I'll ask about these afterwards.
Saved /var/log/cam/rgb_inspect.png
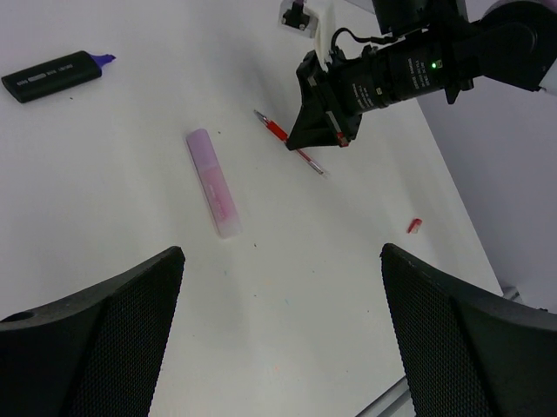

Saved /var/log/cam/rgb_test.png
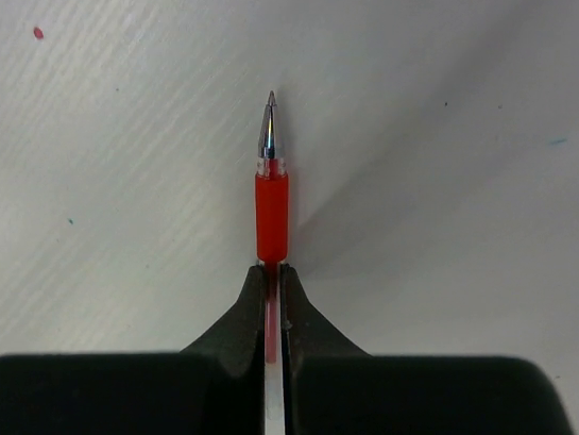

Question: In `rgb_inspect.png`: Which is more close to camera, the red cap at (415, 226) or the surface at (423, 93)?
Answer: surface at (423, 93)

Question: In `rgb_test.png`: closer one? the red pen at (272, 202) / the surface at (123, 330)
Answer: red pen at (272, 202)

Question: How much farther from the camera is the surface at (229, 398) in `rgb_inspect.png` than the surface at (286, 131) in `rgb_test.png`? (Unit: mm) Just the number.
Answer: 168

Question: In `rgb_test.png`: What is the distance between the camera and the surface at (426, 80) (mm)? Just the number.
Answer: 120

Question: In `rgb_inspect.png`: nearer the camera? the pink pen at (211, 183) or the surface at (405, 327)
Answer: surface at (405, 327)

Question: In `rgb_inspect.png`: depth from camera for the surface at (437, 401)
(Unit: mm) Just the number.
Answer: 96

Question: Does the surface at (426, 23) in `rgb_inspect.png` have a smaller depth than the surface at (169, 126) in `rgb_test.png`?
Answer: no

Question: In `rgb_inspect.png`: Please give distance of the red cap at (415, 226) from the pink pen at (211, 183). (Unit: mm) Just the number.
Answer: 377

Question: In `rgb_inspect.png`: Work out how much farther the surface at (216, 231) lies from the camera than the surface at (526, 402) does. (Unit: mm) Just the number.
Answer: 281

